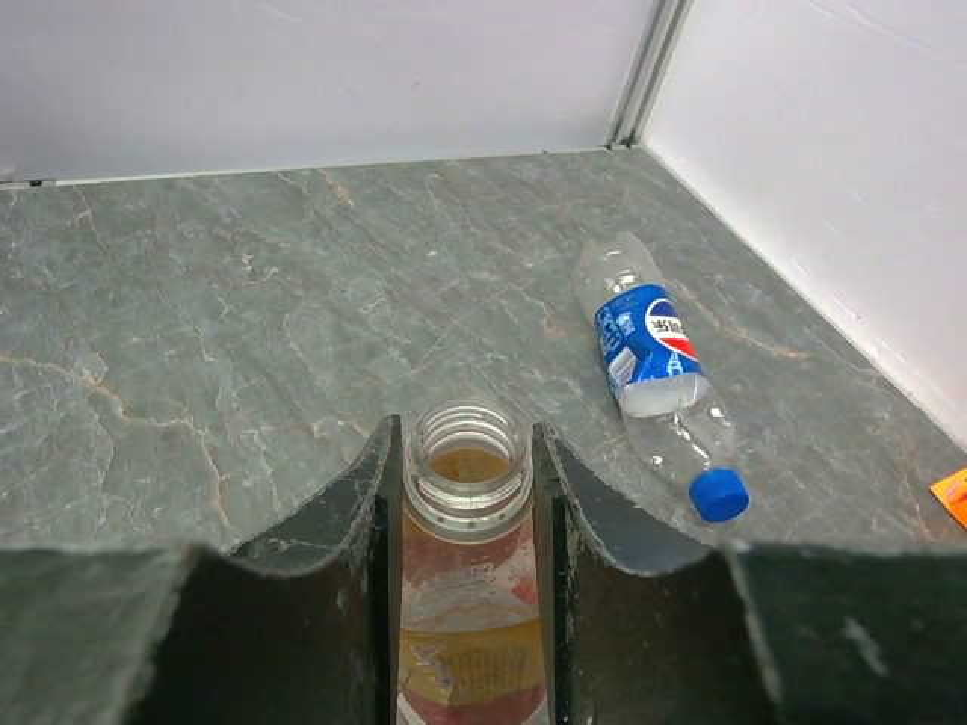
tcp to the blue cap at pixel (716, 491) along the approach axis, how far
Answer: about 73 mm
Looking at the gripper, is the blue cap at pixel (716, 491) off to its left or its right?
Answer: right
